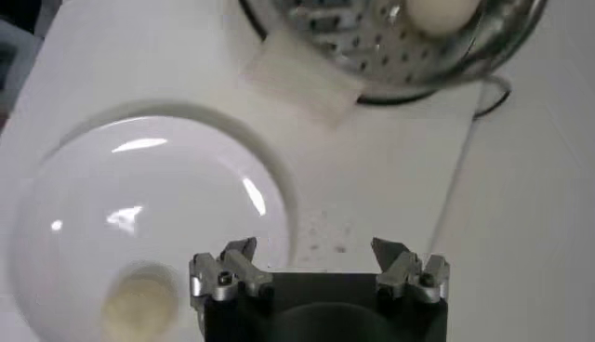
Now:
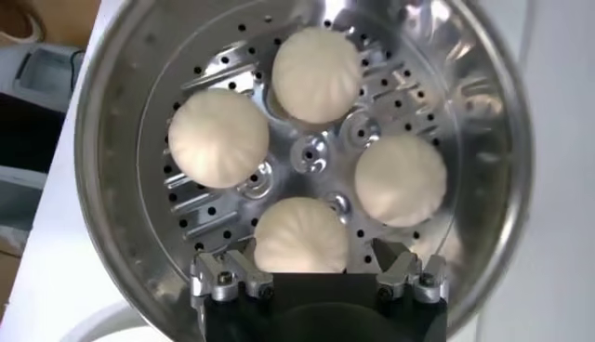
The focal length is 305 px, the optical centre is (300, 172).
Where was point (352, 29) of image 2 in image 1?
out of view
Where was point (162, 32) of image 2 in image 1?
out of view
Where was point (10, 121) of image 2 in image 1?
out of view
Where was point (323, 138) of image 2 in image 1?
out of view
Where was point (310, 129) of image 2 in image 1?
out of view
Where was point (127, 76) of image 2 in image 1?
out of view
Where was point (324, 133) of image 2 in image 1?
out of view
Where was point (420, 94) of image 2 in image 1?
out of view
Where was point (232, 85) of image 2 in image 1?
out of view
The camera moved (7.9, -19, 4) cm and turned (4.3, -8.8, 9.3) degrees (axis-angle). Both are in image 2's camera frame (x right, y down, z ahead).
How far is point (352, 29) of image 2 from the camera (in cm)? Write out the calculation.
In image 1: out of view, so can't triangulate
Depth by eye ≈ 27.8 cm
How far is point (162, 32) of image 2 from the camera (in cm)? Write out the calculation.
In image 1: out of view, so can't triangulate
Depth by eye ≈ 22.8 cm
